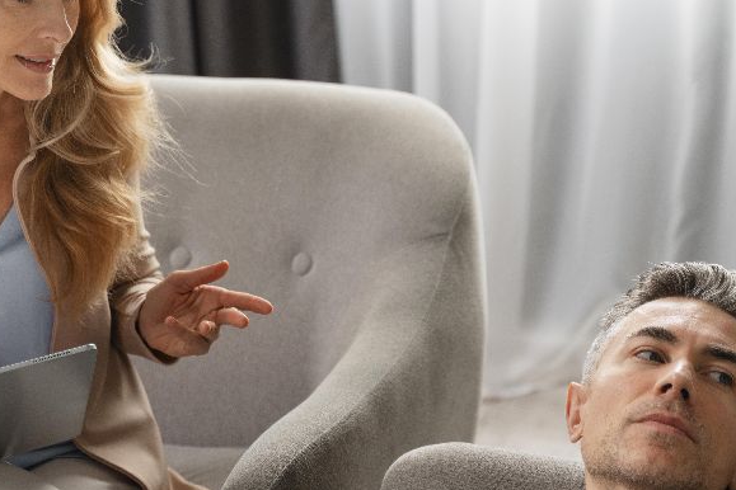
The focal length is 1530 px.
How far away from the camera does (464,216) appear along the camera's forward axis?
86.1 inches

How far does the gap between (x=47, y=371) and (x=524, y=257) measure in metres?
1.74

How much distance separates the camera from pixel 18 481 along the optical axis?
5.70 feet

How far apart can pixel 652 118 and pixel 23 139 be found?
1.59m

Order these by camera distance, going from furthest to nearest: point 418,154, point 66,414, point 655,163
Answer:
point 655,163
point 418,154
point 66,414

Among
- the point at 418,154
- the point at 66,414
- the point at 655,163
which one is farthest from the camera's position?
the point at 655,163

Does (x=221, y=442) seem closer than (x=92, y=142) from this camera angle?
No

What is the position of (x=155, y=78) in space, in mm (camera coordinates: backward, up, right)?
(-2387, 262, -333)

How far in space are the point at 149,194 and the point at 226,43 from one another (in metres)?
1.03

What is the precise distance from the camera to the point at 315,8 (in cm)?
310

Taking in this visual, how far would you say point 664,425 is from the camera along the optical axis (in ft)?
5.17

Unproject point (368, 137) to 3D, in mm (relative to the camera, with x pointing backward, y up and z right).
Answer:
(-2249, 158, 0)

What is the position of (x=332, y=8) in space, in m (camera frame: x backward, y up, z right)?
(-3.11, 0.48, -0.07)

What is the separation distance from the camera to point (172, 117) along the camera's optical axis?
2.35m

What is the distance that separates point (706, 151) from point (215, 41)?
1029 millimetres

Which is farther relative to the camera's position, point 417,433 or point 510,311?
point 510,311

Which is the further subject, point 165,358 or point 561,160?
point 561,160

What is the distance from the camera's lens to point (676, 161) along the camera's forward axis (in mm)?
3156

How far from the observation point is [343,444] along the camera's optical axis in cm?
179

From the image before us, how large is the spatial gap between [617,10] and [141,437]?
1.56 metres

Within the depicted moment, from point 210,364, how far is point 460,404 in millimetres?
403

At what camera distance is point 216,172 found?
2.32 meters

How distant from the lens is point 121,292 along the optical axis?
80.4 inches
